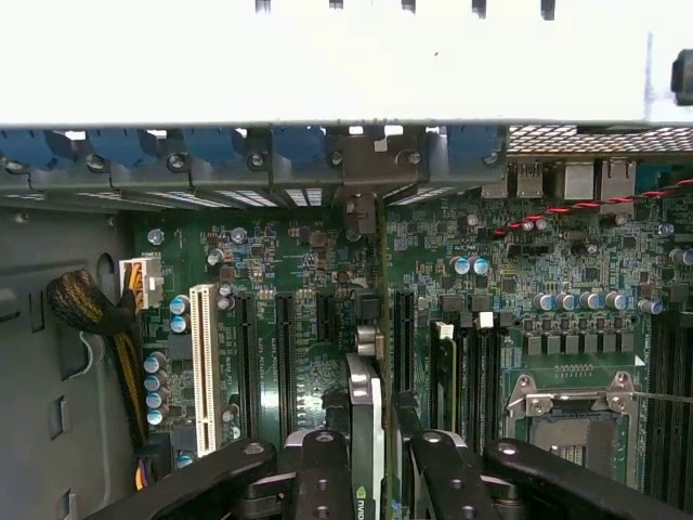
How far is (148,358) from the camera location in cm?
21.4

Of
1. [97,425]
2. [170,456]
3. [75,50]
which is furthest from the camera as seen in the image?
[170,456]

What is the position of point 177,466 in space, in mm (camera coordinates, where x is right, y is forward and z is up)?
(-87, 219, -104)

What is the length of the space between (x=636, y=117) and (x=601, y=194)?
5.55 inches

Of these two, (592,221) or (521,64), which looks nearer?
(521,64)

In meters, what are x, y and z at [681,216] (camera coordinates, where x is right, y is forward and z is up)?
(0.184, 0.230, 0.027)

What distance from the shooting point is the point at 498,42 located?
70 mm

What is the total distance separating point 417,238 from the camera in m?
0.223

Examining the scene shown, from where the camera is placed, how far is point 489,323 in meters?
0.209

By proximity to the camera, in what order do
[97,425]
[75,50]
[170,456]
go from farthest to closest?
[170,456]
[97,425]
[75,50]

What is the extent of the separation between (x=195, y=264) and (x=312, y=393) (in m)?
0.091

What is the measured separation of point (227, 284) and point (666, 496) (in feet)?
0.894

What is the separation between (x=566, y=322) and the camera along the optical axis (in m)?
0.229

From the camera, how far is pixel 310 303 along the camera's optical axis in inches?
8.75

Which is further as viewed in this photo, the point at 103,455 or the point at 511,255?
the point at 511,255

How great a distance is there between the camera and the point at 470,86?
71 mm

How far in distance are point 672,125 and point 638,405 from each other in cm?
21.9

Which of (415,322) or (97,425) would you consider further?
(415,322)

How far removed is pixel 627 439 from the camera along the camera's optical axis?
23.7cm

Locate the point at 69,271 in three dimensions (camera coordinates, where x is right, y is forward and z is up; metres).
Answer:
(-0.111, 0.170, -0.002)

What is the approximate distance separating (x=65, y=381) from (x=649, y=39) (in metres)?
0.206

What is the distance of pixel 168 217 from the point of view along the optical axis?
215mm
